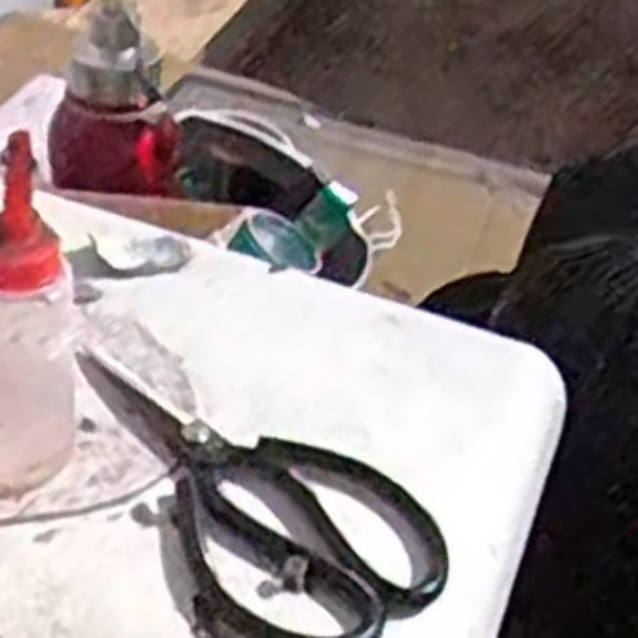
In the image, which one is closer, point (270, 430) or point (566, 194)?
point (270, 430)

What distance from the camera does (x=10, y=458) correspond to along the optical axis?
0.54 metres

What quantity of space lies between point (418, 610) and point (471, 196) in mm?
633

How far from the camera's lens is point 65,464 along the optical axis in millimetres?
550

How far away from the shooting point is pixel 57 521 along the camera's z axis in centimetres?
52.8

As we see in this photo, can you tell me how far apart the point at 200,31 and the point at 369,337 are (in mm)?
811

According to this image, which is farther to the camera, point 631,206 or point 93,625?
point 631,206

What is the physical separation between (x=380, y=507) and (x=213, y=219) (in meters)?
0.31

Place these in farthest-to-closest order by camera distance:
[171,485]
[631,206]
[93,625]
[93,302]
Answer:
[631,206] > [93,302] > [171,485] > [93,625]

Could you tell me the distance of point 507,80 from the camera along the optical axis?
2.33 metres

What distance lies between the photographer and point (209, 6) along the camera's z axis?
1436mm

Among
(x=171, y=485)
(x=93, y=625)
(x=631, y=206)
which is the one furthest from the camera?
(x=631, y=206)

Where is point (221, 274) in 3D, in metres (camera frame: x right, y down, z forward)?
(-0.048, -0.022, 0.654)

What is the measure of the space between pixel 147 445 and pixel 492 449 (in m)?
0.15

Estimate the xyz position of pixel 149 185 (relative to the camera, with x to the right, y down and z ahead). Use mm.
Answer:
(-104, -82, 805)

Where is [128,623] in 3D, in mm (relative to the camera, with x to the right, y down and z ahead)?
(-70, 111, 496)

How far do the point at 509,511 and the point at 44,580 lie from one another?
7.61 inches

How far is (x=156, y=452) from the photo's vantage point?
0.56m

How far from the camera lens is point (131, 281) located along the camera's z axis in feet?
2.09

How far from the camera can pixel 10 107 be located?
3.998ft

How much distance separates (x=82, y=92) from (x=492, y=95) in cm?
170.6

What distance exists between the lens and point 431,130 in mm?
2396
